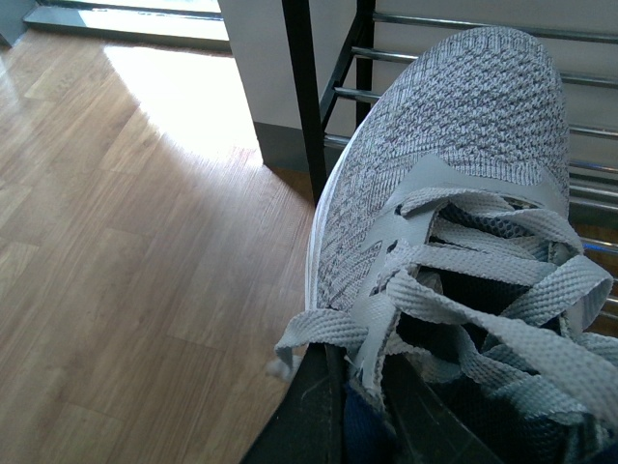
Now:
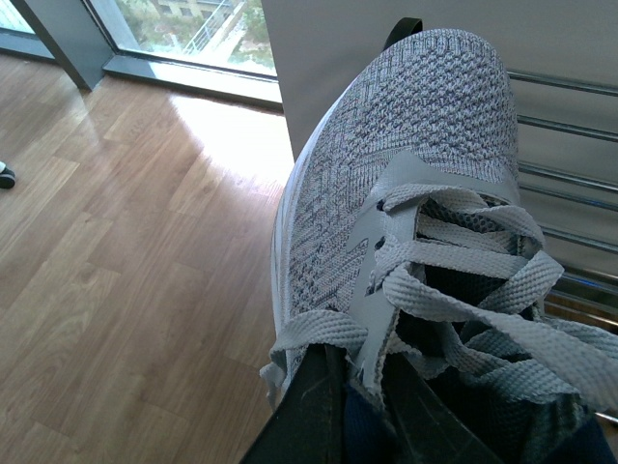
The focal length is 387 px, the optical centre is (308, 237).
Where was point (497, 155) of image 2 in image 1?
moved
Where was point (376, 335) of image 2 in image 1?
on the gripper
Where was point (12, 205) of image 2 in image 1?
out of view
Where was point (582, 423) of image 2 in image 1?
on the gripper
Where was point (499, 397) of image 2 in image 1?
on the gripper
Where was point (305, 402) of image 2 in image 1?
on the gripper
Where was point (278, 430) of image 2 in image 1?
on the gripper
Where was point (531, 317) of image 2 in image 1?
on the gripper
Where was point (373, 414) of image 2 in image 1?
on the gripper
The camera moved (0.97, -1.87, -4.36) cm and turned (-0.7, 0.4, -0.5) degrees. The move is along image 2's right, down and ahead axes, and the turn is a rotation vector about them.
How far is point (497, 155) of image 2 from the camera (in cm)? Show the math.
In image 1: it moved, so can't triangulate
Depth by eye ≈ 12.8 cm
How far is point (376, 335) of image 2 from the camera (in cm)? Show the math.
In image 1: it moves with the camera, so can't triangulate
Depth by eye ≈ 7.8 cm
